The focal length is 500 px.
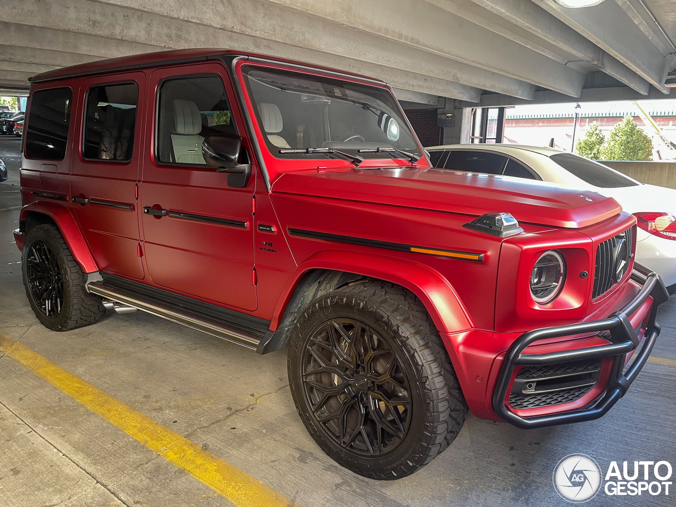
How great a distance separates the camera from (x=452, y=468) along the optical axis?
8.25ft

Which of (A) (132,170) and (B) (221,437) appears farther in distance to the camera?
(A) (132,170)

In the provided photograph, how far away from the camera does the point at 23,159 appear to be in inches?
173

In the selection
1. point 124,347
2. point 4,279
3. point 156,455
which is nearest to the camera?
point 156,455

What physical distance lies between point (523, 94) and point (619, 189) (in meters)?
12.1

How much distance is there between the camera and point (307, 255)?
100 inches

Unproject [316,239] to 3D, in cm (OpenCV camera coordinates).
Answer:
(-11, -7, 249)

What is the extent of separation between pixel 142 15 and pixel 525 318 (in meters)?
8.65

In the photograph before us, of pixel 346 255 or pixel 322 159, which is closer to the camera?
pixel 346 255

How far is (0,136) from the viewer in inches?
1160

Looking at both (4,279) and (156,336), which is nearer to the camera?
(156,336)

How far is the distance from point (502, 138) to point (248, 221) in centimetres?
2037

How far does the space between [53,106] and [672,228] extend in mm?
5181

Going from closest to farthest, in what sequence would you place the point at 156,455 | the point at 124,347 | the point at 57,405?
1. the point at 156,455
2. the point at 57,405
3. the point at 124,347

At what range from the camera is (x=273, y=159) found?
2732 mm

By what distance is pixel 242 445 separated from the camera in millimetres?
2678

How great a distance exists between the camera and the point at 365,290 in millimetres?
2301

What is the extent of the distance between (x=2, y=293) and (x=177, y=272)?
123 inches

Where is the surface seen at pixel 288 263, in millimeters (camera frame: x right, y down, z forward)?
(-264, 55, 2650)

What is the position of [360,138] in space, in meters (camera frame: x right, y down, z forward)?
(0.14, -0.76, 3.29)

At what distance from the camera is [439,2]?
7.51 metres

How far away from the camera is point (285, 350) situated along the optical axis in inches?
158

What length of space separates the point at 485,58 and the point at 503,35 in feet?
3.41
